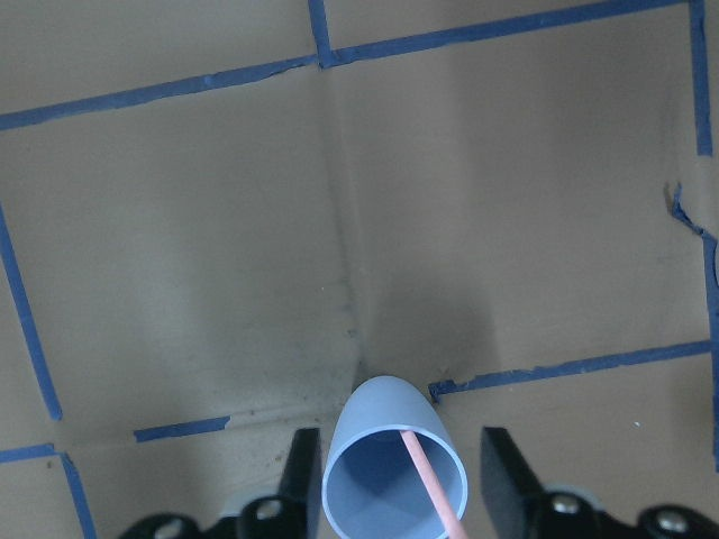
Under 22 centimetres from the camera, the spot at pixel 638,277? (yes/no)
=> no
